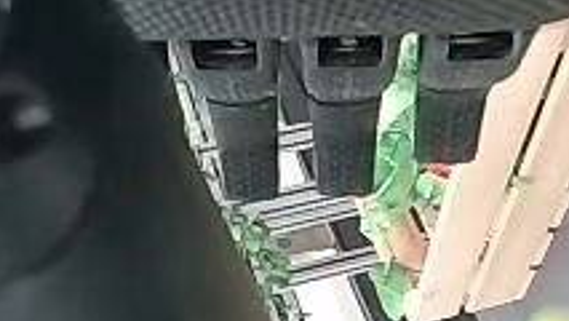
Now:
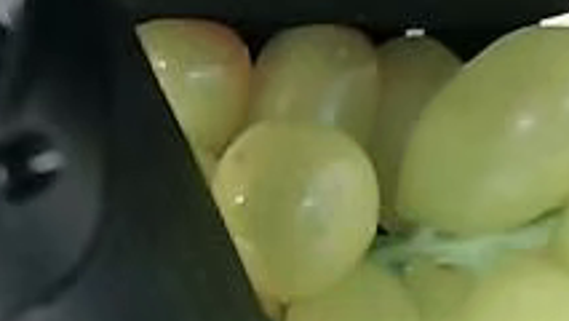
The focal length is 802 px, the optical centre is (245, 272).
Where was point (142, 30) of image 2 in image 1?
moved
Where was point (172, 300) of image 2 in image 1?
on the gripper
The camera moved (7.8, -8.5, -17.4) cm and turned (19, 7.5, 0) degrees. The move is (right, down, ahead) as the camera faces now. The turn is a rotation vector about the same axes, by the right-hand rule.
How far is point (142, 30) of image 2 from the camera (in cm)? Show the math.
Same point in image 1: it moved, so can't triangulate
Estimated depth ≈ 9.6 cm
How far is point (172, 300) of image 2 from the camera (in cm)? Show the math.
Same point in image 1: it moves with the camera, so can't triangulate
Estimated depth ≈ 6.0 cm
